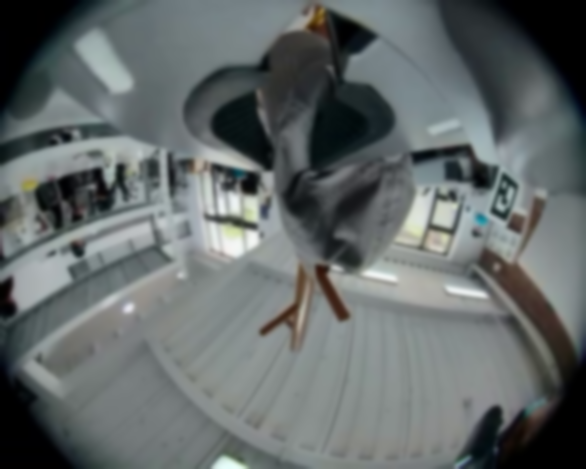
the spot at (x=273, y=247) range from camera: 3.12 meters
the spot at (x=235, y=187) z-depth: 3.92 meters
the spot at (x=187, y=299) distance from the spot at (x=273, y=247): 2.00 meters
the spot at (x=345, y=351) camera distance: 1.21 meters
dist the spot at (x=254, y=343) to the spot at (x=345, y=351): 1.02 meters
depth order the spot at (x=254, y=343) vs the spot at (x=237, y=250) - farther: the spot at (x=237, y=250)
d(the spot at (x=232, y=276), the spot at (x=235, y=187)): 2.91 meters
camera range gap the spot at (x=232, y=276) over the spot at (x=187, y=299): 0.66 meters
